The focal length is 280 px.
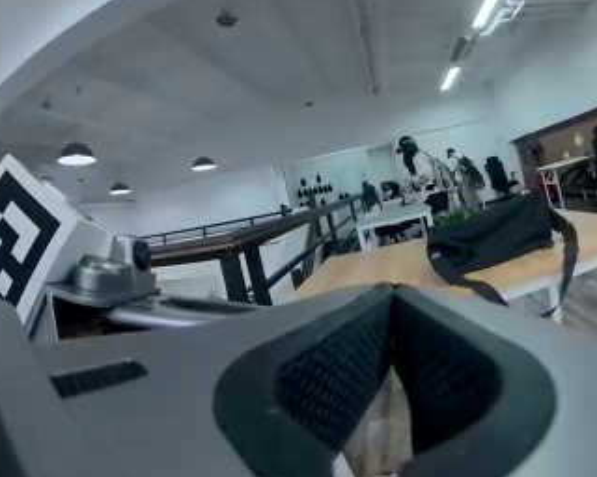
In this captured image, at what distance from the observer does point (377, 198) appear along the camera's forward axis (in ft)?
13.547

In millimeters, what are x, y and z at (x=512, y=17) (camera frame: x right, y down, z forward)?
(2363, -2478, 1910)

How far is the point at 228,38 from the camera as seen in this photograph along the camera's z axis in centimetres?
340.5

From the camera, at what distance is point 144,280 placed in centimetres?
18.7

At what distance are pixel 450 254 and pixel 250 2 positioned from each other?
357.1 centimetres

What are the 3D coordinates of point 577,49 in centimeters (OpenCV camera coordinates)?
(354.7, -228.8, 187.2)

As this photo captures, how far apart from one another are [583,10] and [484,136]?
309.6cm

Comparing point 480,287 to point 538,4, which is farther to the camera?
point 538,4

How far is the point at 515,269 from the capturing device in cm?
63.3

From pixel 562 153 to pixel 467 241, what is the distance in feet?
15.016

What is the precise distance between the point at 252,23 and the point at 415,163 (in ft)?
9.427

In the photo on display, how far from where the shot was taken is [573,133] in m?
2.672

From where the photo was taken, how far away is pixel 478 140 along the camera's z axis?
449.6 cm

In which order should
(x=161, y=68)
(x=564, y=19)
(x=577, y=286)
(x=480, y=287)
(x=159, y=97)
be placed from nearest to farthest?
(x=480, y=287) → (x=577, y=286) → (x=564, y=19) → (x=161, y=68) → (x=159, y=97)

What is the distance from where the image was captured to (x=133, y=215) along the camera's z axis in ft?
21.094

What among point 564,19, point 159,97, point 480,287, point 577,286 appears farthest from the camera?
point 159,97

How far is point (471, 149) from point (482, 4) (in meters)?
3.177

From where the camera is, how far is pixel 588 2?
1.315 m

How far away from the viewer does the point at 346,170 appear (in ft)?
17.804

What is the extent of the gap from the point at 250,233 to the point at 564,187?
4523 mm

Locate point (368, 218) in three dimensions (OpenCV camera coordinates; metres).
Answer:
(0.749, -0.196, 3.047)

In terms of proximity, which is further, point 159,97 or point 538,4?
point 159,97

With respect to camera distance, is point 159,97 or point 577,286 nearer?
point 577,286
